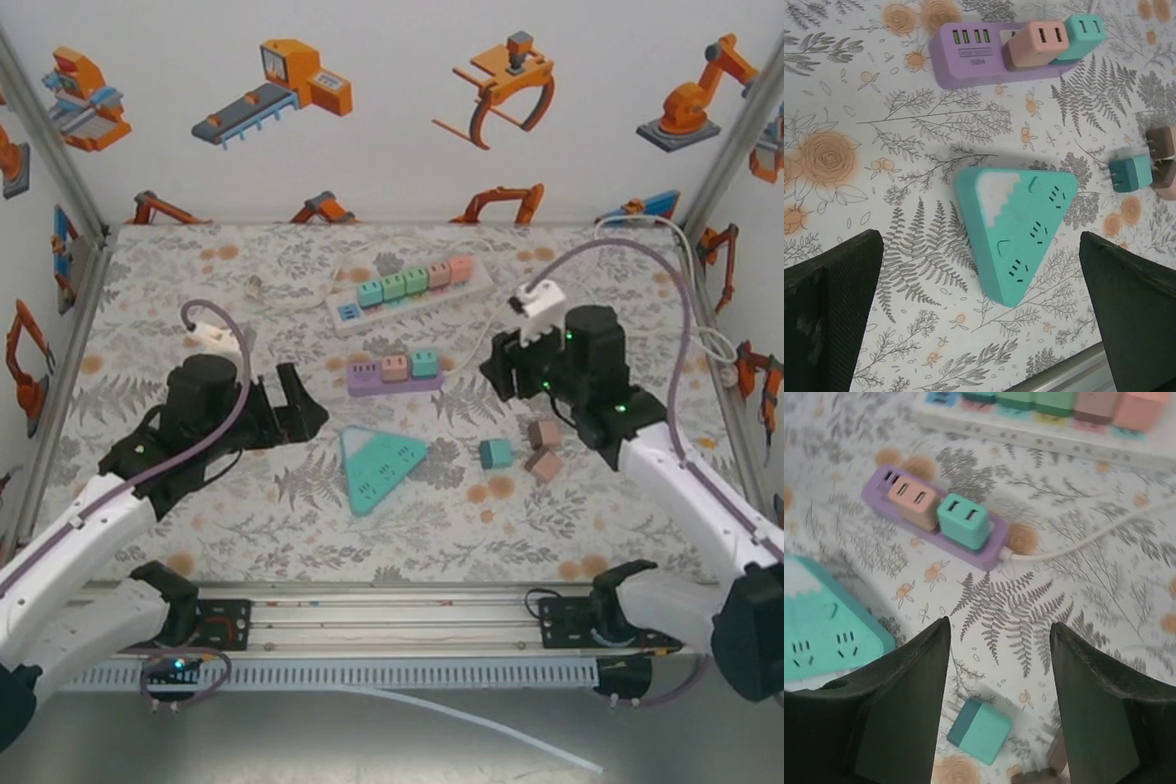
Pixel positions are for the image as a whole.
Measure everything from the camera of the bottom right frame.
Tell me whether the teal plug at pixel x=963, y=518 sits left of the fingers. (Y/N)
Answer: Y
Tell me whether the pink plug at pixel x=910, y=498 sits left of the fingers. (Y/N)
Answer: Y
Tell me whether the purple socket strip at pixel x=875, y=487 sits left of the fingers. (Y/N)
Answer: Y
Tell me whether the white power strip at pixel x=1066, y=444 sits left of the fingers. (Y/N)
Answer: N
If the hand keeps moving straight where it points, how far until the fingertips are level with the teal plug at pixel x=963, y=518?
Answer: ~13.5 centimeters
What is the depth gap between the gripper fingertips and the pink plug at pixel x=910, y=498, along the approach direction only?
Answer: ~15.6 centimeters
